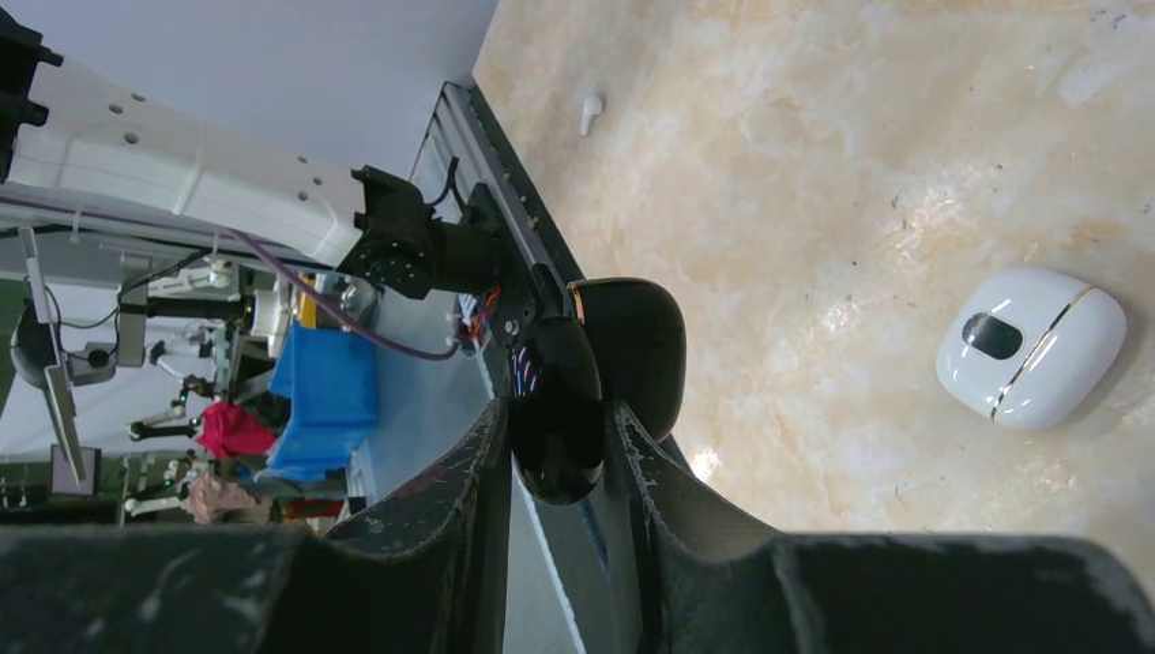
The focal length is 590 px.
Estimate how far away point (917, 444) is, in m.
0.242
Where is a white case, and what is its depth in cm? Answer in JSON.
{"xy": [1033, 348], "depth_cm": 19.2}
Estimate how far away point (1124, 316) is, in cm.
18.6
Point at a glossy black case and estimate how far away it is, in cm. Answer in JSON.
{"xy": [634, 341], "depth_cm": 14.8}
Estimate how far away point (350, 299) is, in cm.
90.2
